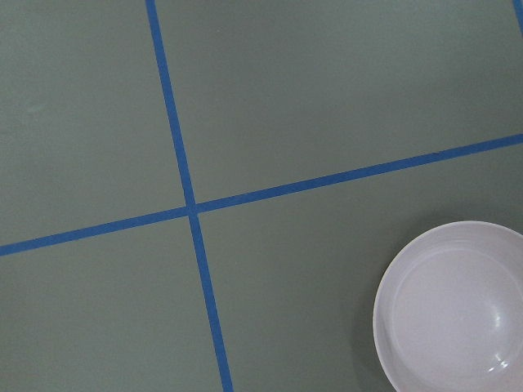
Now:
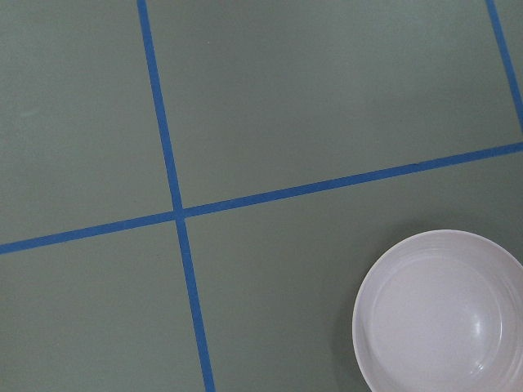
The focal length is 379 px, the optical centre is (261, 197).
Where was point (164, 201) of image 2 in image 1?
[176, 196]
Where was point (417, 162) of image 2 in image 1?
[437, 152]
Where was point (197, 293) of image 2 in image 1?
[212, 290]
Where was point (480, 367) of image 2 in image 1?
[504, 362]
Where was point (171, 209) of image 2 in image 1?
[183, 204]
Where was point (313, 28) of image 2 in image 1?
[326, 13]
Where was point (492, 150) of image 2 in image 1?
[514, 138]
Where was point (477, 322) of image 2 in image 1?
[501, 315]
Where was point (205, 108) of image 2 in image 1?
[216, 99]
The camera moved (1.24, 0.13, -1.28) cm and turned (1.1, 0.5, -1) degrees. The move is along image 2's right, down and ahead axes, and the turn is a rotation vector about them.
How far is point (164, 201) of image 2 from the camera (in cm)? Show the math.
In image 1: (176, 196)
Lens distortion: small
Without the rotation = (176, 196) rotated by (-1.1, -0.5, 1) degrees = (172, 202)
Shift in x = 172 - 164 = 8 px, too small to triangulate
Depth ≈ 42.0 cm
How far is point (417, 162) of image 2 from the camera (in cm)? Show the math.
In image 1: (437, 152)
Lens distortion: small
Without the rotation = (437, 152) rotated by (-1.1, -0.5, 1) degrees = (433, 163)
Shift in x = 433 - 417 = 16 px
Pixels from centre = 433 - 261 = 172 px
Depth = (focal length * move right - pixels from centre * move ahead) / shift = (379 * 1.24 - 172 * (-1.28)) / 16 = (469.96 - (-220.16)) / 16 = 690.12 / 16 = 43.1 cm
